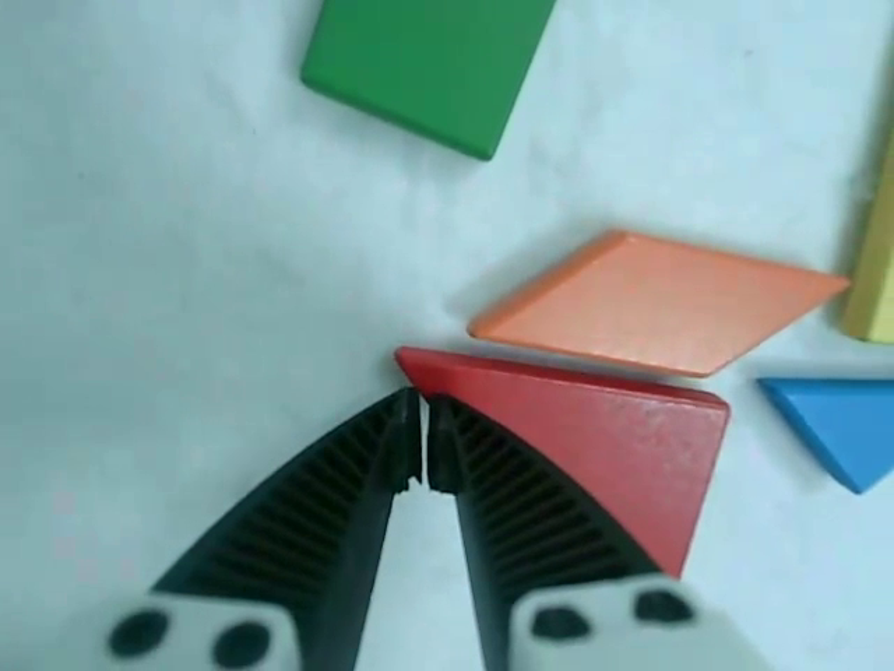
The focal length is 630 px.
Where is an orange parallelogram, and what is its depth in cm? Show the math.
Pixel: (658, 299)
Edges: (646, 369), (670, 239)
Apparent span = √((670 - 646)² + (369 - 239)²) = 132 px
True span ≈ 2.9 cm
Distance from the camera = focal length × true span / apparent span = 630 × 2.9 / 132 = 13.8 cm
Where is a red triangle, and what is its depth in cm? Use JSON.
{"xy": [601, 448], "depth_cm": 14.3}
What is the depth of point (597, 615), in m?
0.076
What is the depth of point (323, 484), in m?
0.103
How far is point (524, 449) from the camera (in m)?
0.112
